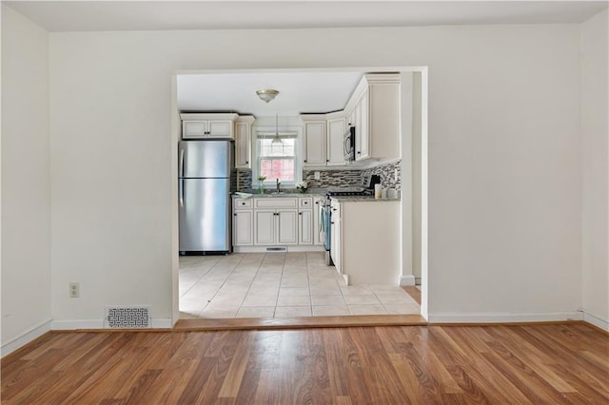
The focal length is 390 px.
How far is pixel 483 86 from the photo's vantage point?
9.02 feet

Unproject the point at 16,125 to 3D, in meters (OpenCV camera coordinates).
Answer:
(-1.80, -0.48, 2.42)

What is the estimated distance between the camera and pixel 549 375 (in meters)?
2.02

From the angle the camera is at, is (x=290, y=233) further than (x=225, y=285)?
Yes

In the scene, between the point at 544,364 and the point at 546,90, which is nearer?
the point at 544,364

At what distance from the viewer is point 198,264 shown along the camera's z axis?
5078 millimetres

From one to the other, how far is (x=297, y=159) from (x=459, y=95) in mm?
4071

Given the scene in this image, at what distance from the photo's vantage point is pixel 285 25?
2.65m

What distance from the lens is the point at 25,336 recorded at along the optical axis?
247 centimetres

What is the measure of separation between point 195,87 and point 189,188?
157cm

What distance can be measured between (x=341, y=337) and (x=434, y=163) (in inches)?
53.8

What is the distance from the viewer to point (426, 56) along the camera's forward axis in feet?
8.98

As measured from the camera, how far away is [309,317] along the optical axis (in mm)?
2951

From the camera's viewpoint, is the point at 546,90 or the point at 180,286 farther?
the point at 180,286

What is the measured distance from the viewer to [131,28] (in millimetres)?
2658

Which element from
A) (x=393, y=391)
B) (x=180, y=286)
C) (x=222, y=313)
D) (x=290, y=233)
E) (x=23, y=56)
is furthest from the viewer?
(x=290, y=233)

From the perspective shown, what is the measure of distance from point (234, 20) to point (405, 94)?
6.34 ft

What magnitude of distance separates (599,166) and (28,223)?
151 inches

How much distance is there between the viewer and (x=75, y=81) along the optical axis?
2717 mm

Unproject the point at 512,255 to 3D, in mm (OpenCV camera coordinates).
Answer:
(1484, 377, 2768)

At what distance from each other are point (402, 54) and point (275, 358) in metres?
2.19

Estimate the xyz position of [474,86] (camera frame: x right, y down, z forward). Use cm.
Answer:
(120, -83, 275)

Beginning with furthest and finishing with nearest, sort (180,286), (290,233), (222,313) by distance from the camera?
(290,233), (180,286), (222,313)
